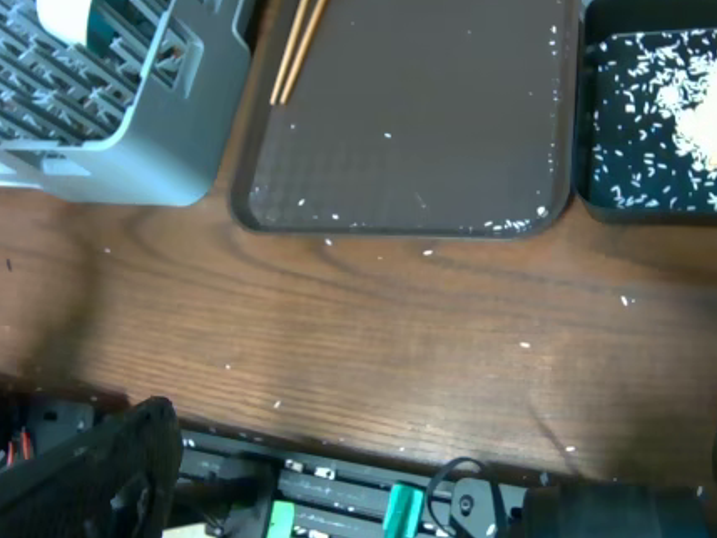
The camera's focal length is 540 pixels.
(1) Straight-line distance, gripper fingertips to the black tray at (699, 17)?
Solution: 433 mm
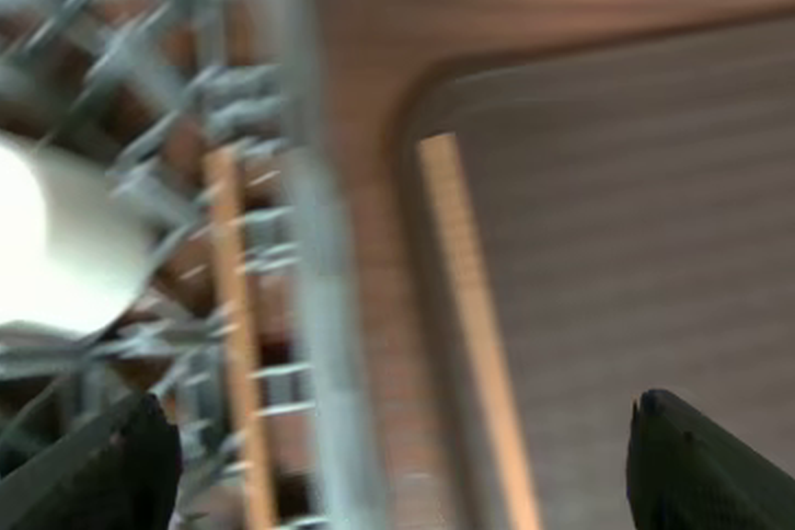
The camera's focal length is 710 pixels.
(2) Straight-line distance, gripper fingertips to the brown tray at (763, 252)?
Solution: 287 mm
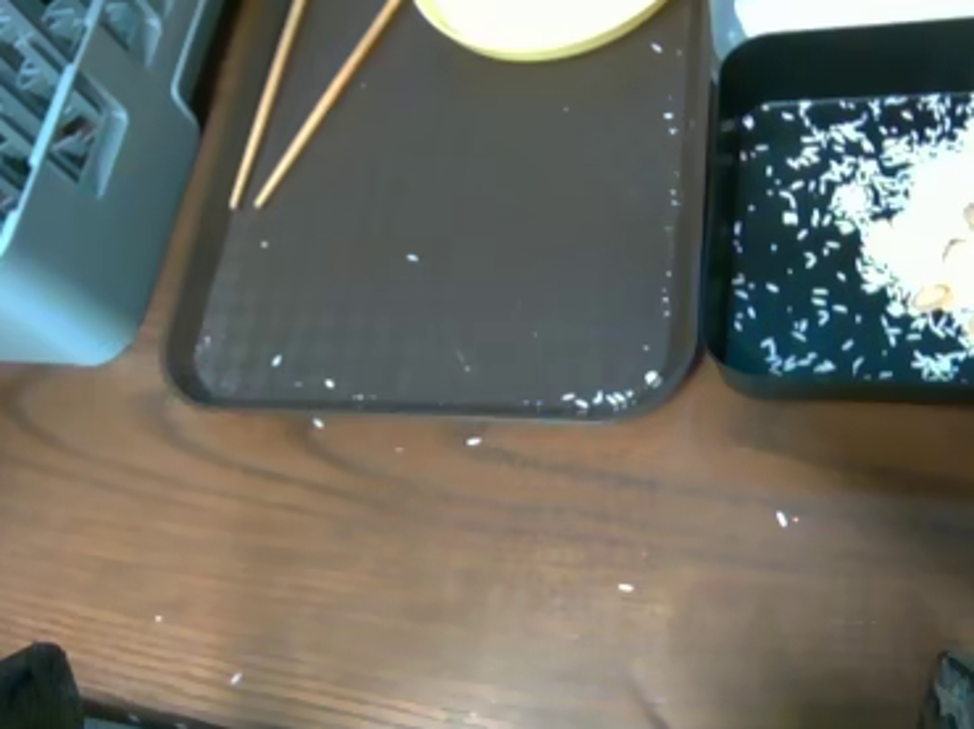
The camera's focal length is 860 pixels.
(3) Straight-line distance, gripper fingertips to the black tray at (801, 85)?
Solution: 426 mm
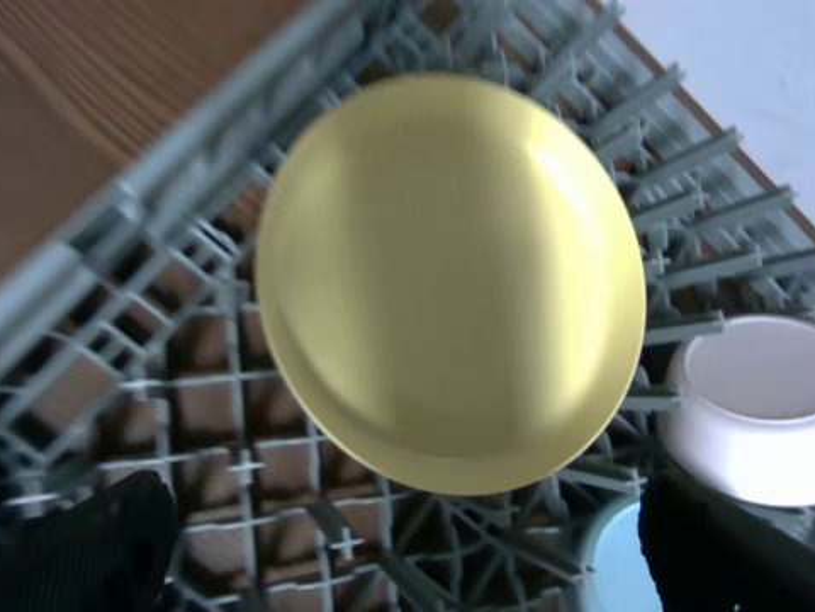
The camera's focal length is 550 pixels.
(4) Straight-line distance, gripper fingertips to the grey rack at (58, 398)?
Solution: 252 mm
